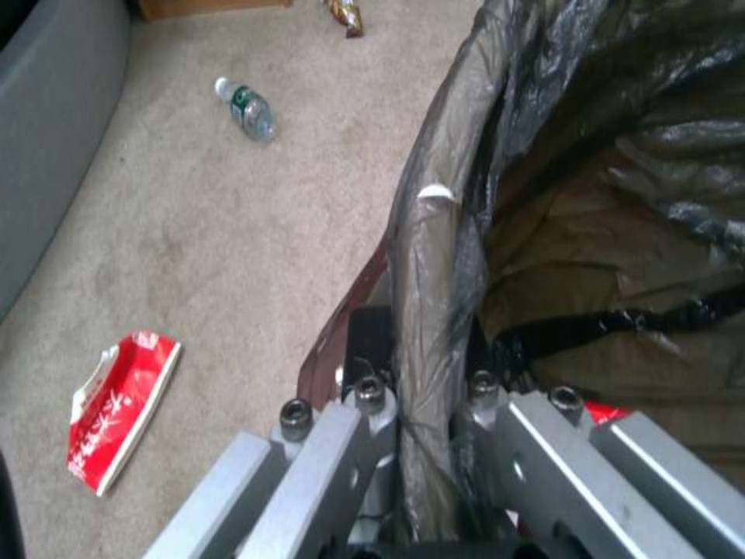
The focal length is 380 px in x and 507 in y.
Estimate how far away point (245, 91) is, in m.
0.721
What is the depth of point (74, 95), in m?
0.707
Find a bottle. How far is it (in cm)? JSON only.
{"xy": [247, 109], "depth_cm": 70.7}
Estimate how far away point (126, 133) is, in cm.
77.5
